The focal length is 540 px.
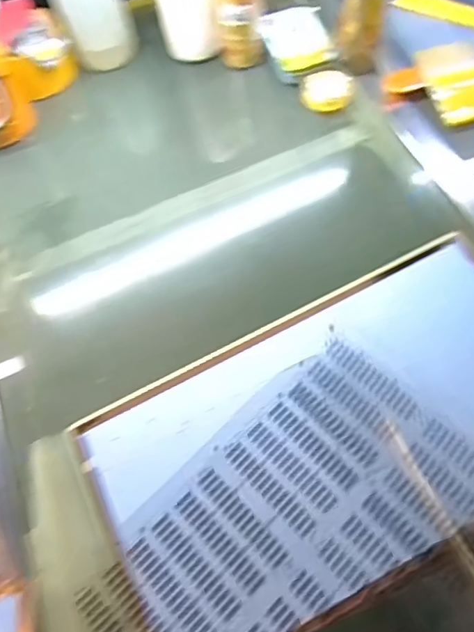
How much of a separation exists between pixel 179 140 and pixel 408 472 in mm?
549

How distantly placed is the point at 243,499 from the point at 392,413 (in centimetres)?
13.3

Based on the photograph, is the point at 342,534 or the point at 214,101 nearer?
the point at 342,534

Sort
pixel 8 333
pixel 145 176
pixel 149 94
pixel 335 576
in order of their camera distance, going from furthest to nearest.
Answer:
pixel 145 176 > pixel 149 94 > pixel 8 333 > pixel 335 576

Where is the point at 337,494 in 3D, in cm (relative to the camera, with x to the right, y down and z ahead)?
(7.7, 13.7, 41.3)

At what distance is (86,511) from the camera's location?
1.398 feet

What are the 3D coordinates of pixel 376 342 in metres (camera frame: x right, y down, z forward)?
(0.130, 0.024, 0.499)

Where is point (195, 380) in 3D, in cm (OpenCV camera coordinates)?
(-3.7, 5.8, 49.0)

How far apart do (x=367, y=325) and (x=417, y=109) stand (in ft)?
0.852

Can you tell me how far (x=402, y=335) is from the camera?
1.623 ft

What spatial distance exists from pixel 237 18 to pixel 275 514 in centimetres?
51.3

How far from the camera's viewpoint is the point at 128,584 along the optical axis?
1.324 feet

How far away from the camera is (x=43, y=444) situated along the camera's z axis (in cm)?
46.7

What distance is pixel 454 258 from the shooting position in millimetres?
484

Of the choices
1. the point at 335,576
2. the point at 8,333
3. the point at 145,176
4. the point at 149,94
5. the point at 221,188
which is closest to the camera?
the point at 335,576

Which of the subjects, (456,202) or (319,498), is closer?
(319,498)

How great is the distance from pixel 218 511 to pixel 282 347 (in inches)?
6.28

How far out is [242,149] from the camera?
29.91 inches

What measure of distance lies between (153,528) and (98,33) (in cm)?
55.5

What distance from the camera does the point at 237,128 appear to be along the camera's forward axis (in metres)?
0.739

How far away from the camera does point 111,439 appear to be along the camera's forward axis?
45.3 centimetres

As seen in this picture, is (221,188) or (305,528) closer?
(305,528)

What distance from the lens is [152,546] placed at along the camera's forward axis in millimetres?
411
